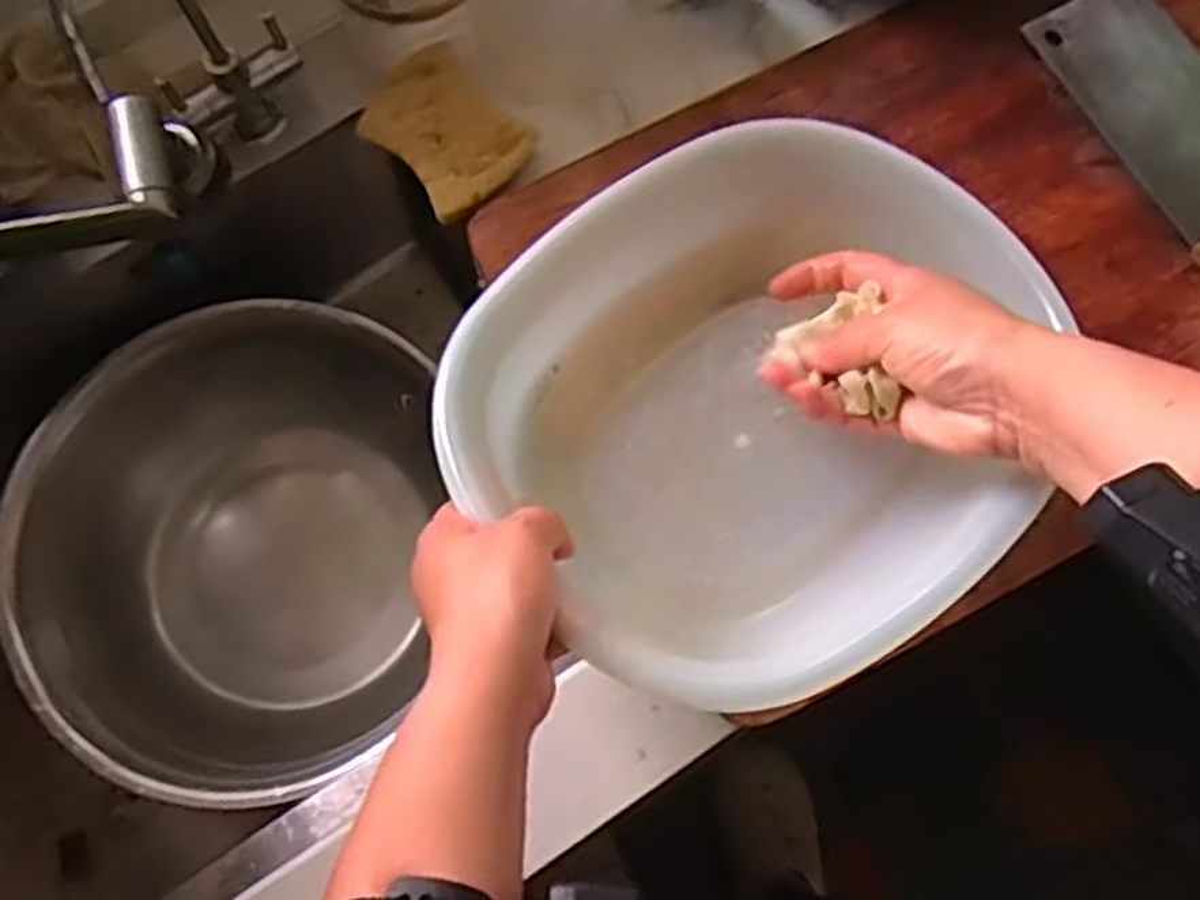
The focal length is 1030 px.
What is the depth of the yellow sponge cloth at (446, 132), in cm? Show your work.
Edge pixels: (391, 71), (500, 189)
Actual size: about 10.1 cm
Size in pixels = sqrt((500 - 391)^2 + (189 - 71)^2) = 161 px
Distance from the camera = focal length * actual size / size in pixels = 1030 * 10.1 / 161 = 64.6 cm
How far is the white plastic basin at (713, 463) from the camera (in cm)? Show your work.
Edge pixels: (562, 634), (1026, 247)
Actual size: about 31.2 cm
Size in pixels = sqrt((1026 - 562)^2 + (634 - 247)^2) = 604 px
Distance from the camera = focal length * actual size / size in pixels = 1030 * 31.2 / 604 = 53.2 cm
